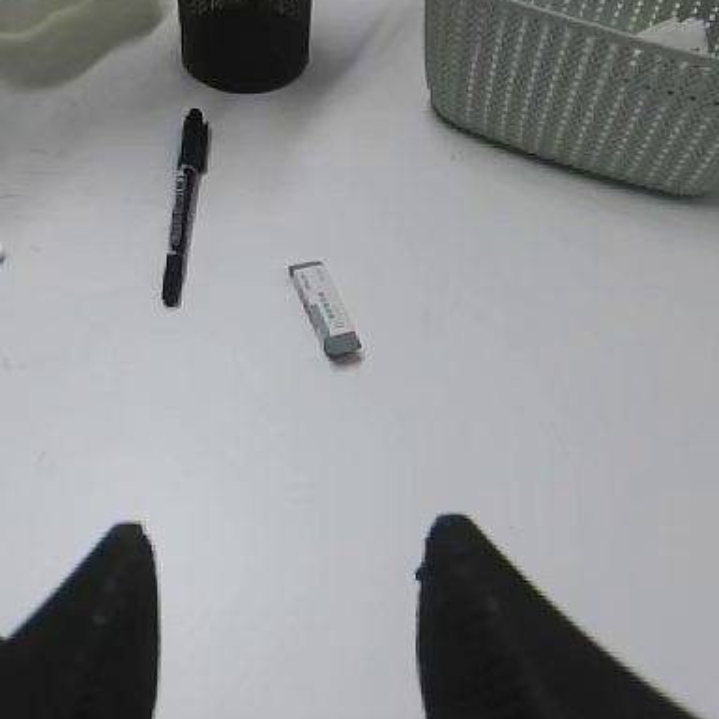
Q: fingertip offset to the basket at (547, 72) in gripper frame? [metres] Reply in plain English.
To get to the basket at (547, 72): 0.128 metres to the right, 0.034 metres up and 0.365 metres forward.

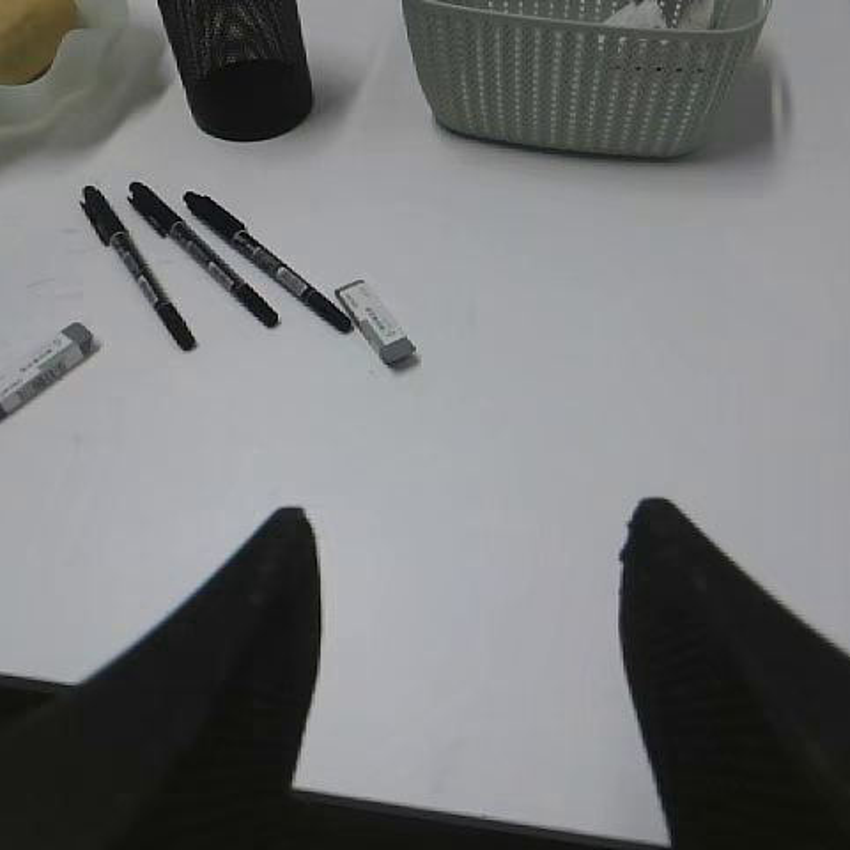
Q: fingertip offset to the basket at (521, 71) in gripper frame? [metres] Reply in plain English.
To get to the basket at (521, 71): 0.032 metres to the right, 0.037 metres up and 0.389 metres forward.

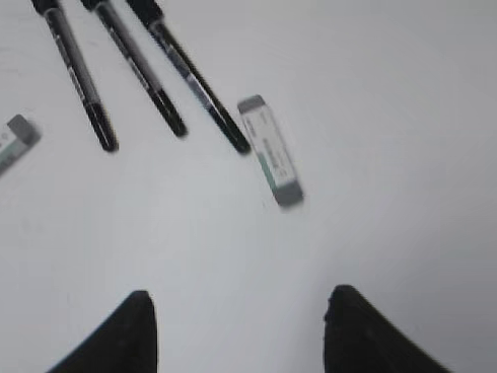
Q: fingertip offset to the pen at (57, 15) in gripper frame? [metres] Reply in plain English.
To get to the pen at (57, 15): 0.100 metres to the left, 0.064 metres up and 0.210 metres forward.

